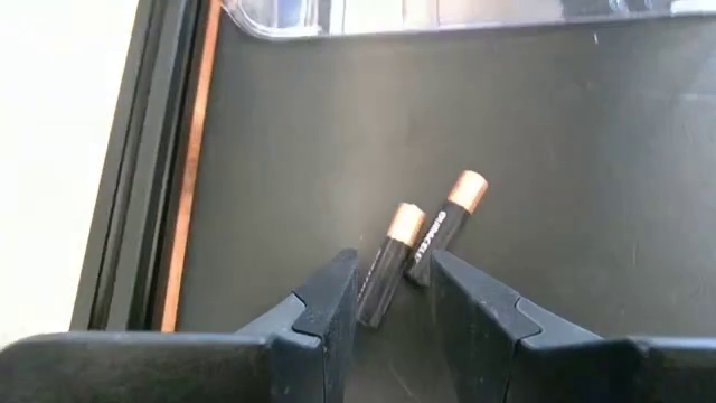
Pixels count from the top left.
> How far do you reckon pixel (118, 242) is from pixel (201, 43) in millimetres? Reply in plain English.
The distance of pixel (118, 242) from pixel (201, 43) is about 92 mm.
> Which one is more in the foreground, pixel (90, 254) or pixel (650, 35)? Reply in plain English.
Depth-wise, of pixel (90, 254) and pixel (650, 35), the nearer is pixel (90, 254).
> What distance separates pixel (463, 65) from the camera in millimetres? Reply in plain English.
Along the camera's viewing axis, pixel (463, 65) is 156 mm out.
